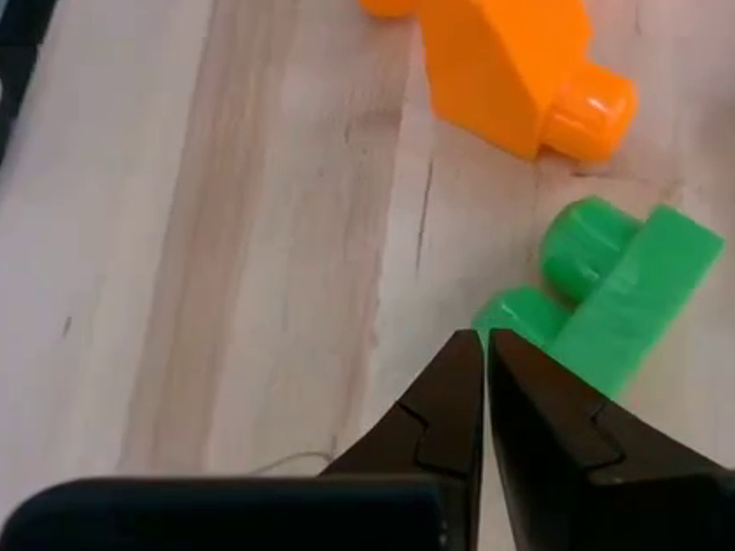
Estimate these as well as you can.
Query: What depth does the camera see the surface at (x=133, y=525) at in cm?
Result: about 3.8 centimetres
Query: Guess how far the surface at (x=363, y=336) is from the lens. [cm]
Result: about 17.2 centimetres
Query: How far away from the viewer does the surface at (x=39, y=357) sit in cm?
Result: about 19.2 centimetres
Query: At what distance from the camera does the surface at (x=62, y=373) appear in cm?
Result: about 18.9 centimetres
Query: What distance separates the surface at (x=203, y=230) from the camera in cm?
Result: about 19.2 centimetres
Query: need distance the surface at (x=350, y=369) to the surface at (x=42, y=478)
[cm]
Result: about 9.6 centimetres
